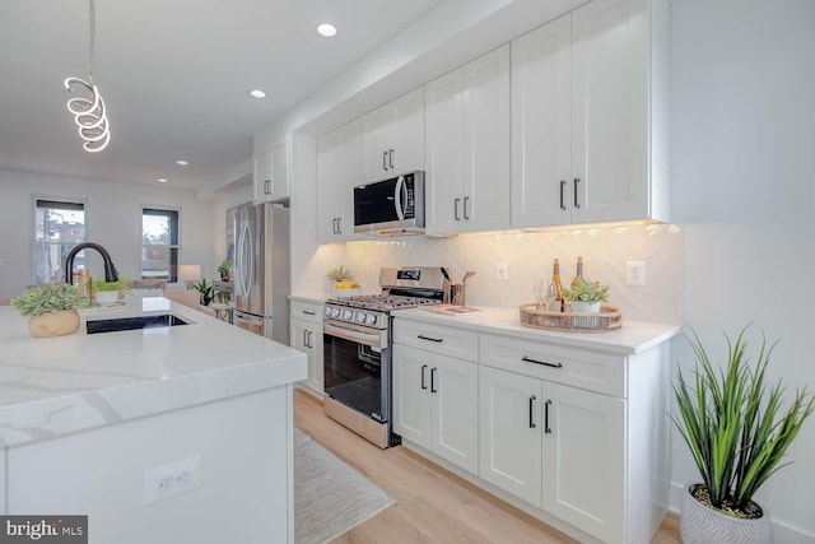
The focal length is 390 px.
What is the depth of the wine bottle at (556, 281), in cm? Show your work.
Opposite edges: (558, 258), (555, 310)
Actual span ≈ 26.2 cm
Span in pixels = sqrt((558 - 555)^2 + (310 - 258)^2) = 52 px
Distance = focal length * actual span / span in pixels = 390 * 26.2 / 52 = 196.5 cm
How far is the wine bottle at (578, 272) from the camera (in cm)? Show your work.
Opposite edges: (581, 256), (574, 287)
Actual span ≈ 17.2 cm
Span in pixels = sqrt((581 - 574)^2 + (287 - 256)^2) = 32 px
Distance = focal length * actual span / span in pixels = 390 * 17.2 / 32 = 209.6 cm
